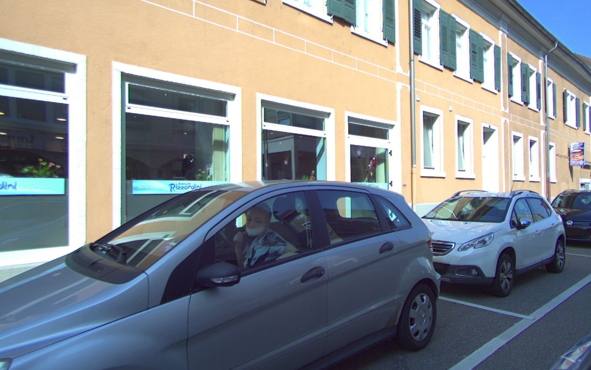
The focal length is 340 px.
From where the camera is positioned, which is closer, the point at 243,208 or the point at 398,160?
the point at 243,208

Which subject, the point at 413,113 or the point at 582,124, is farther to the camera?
the point at 582,124

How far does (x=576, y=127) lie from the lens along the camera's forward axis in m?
20.1

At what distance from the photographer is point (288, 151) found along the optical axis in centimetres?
1277

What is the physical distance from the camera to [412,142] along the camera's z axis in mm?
9388

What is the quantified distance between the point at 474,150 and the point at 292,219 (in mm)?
9950

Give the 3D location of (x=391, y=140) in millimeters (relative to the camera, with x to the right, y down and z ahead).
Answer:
(2509, -1128, 9005)

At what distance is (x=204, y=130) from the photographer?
7.04 metres

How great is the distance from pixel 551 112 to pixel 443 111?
35.4 ft

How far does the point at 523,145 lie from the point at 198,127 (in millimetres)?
14190

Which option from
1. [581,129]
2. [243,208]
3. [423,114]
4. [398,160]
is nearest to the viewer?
[243,208]

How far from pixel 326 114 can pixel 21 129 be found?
7706mm

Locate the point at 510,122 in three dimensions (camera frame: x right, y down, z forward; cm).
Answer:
(874, -243, 1390)

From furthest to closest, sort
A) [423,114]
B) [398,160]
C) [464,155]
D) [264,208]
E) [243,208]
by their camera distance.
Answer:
[464,155]
[423,114]
[398,160]
[264,208]
[243,208]

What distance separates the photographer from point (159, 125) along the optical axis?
9402 millimetres

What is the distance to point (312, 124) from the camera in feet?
28.7

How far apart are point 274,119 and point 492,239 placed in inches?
202

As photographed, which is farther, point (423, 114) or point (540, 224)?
point (423, 114)

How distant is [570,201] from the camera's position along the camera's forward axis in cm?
1179

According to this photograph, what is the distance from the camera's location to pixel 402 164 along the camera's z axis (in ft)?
29.9

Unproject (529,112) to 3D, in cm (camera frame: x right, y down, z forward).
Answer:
(1048, -314, 1534)

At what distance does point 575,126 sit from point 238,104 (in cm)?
2247

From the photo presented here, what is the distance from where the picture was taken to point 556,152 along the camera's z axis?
17754 millimetres
